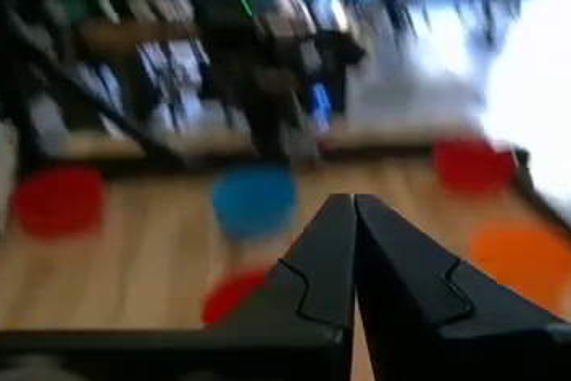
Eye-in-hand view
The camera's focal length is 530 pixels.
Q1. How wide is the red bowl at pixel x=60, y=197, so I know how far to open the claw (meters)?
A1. Approximately 0.108 m

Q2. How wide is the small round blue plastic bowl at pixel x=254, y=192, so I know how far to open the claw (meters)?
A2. Approximately 0.108 m

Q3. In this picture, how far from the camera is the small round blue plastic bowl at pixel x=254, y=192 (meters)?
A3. Approximately 0.735 m

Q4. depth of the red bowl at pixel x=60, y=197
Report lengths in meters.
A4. Approximately 0.691 m

